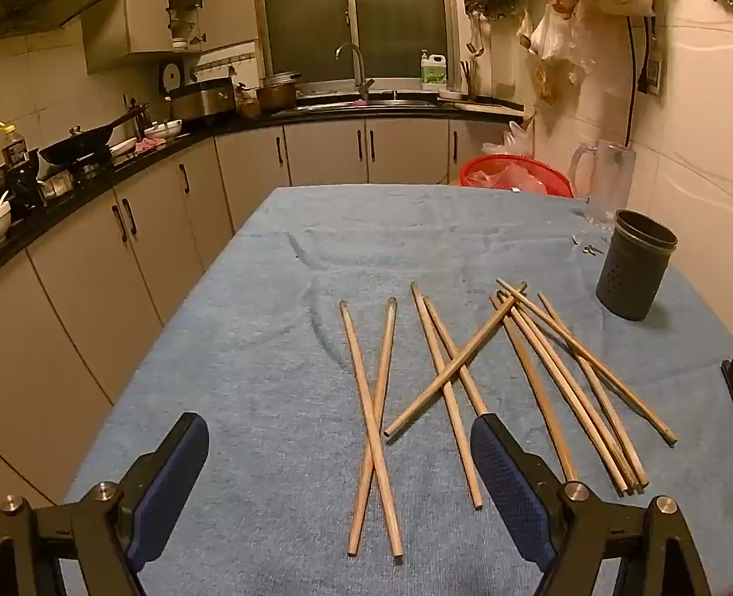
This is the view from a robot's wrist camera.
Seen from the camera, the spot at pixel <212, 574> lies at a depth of 0.14 m.
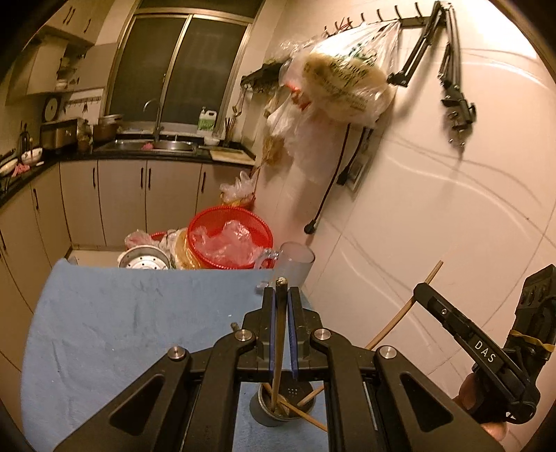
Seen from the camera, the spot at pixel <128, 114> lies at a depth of 1.27 m.
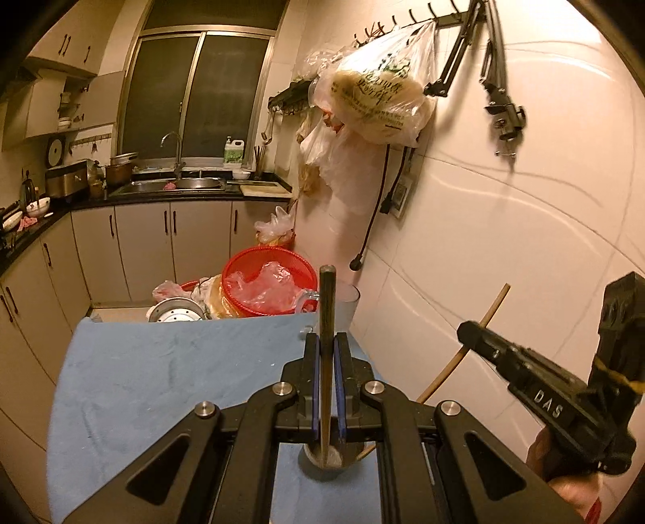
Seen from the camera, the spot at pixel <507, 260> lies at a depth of 0.33 m.
